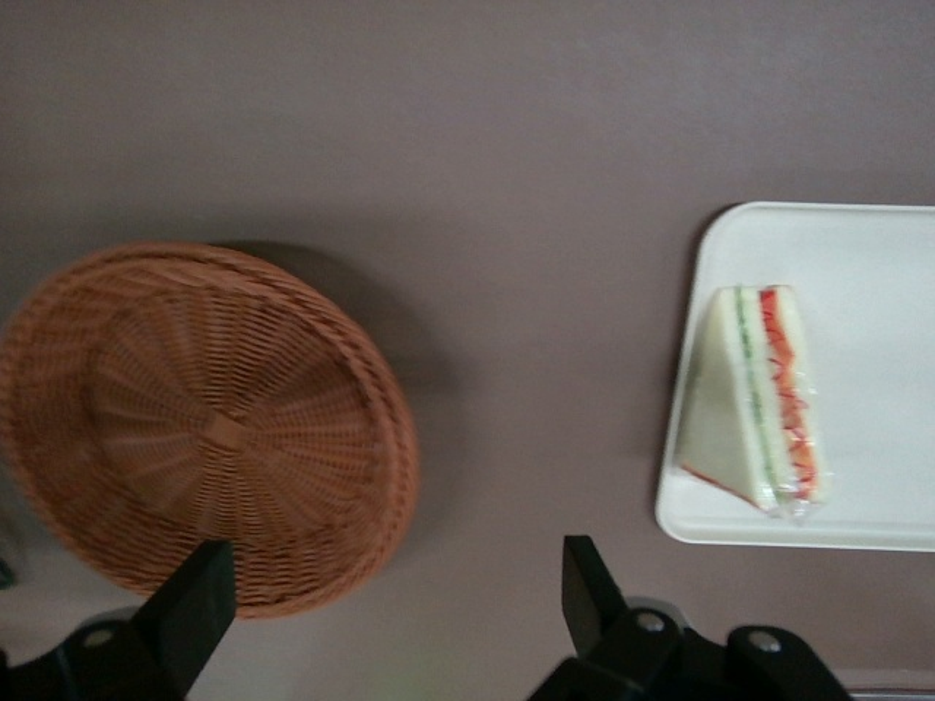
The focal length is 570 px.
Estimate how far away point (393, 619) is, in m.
0.507
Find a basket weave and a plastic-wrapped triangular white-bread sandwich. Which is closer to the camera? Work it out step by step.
Basket weave: pixel (190, 397), depth ≈ 41.6 cm
Plastic-wrapped triangular white-bread sandwich: pixel (748, 441), depth ≈ 33.7 cm
Comparison: 33.7 < 41.6
Answer: plastic-wrapped triangular white-bread sandwich
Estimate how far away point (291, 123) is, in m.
0.358
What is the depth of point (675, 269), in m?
0.385
